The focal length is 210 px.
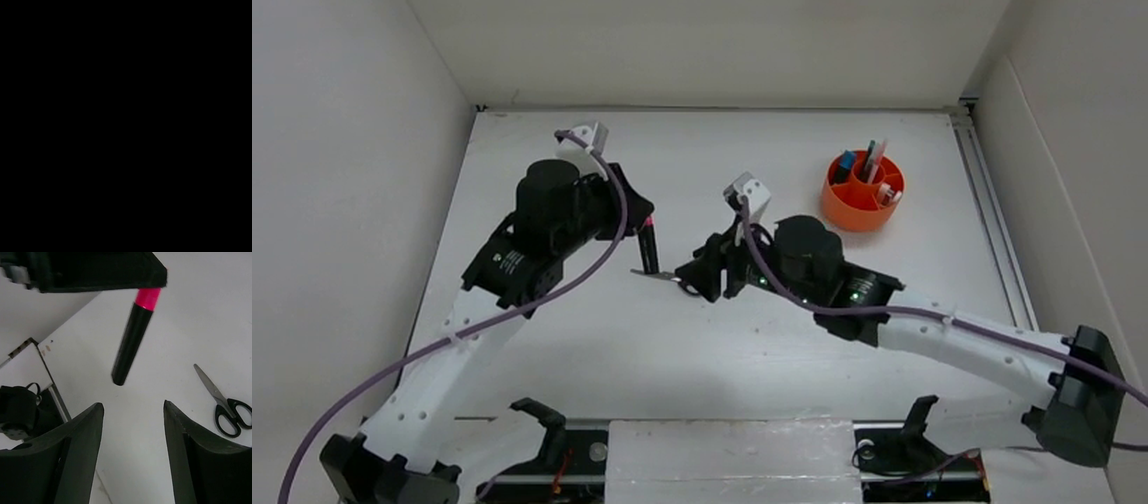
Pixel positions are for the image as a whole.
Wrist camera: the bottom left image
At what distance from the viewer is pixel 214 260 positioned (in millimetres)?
502

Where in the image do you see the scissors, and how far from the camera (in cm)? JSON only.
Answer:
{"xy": [230, 405], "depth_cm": 34.5}

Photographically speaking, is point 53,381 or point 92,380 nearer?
point 92,380

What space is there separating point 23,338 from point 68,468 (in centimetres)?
66.9

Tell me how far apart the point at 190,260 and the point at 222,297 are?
160mm

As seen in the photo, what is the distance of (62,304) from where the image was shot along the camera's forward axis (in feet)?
2.105

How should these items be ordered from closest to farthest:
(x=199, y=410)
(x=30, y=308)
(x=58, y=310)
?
(x=199, y=410), (x=30, y=308), (x=58, y=310)

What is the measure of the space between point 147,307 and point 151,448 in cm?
28.5

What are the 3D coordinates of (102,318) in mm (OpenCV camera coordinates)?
(-64, -164, 580)

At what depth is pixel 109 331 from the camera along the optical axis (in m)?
0.548

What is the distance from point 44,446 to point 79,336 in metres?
0.540

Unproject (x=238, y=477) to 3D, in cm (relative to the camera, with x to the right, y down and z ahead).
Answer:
(2.3, 2.0, 4.0)

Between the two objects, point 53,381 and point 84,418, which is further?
point 53,381

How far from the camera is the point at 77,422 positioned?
0.338ft

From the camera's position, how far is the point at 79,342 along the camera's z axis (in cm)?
57.7

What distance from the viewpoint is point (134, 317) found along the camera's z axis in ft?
0.542

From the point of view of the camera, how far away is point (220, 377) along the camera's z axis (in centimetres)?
37.7

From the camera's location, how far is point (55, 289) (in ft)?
0.424
